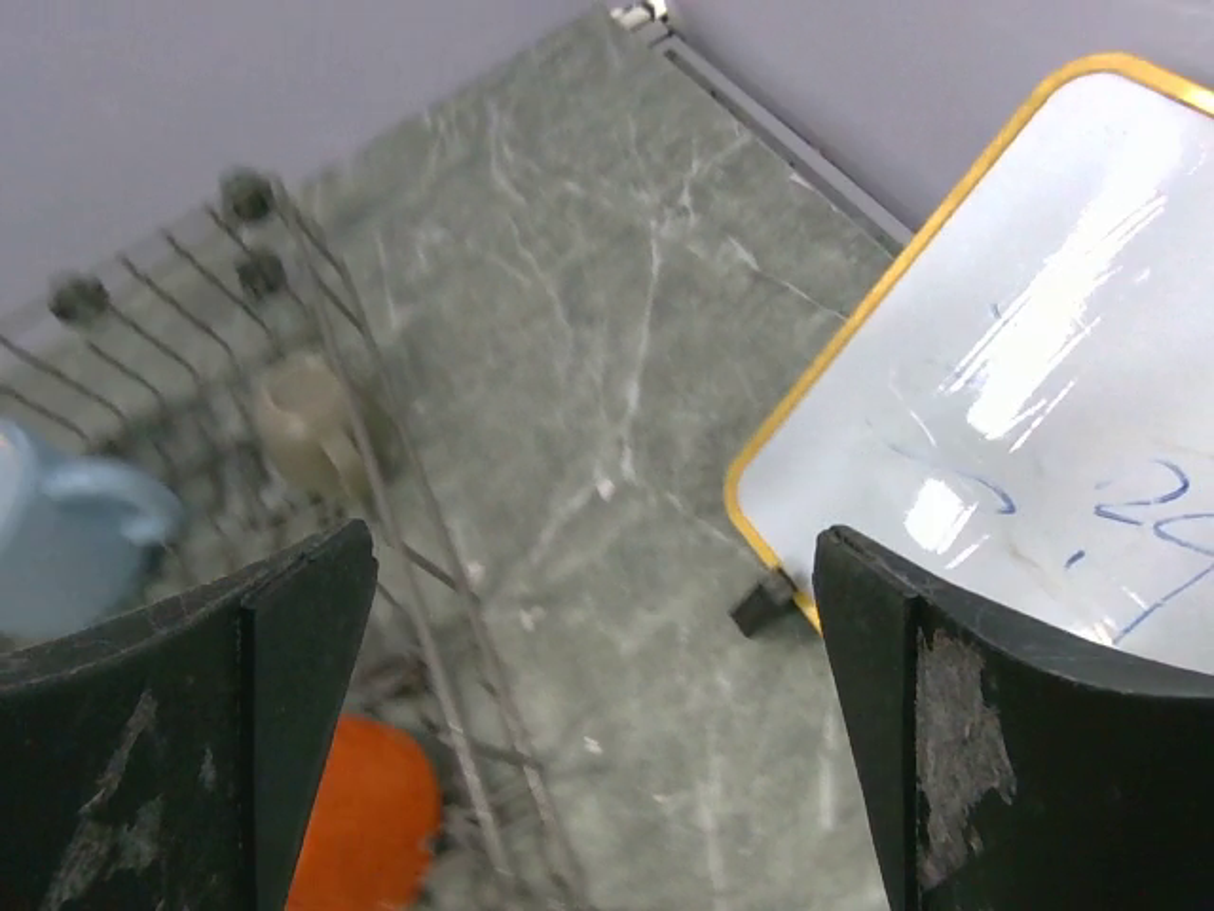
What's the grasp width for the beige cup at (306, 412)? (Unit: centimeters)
5.0 centimeters.
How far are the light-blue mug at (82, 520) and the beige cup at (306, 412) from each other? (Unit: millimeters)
130 millimeters.
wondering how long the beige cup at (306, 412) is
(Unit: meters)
0.076 meters.
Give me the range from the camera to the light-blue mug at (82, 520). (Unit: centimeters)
38.1 centimeters.
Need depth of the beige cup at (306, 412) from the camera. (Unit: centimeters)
38.0 centimeters.
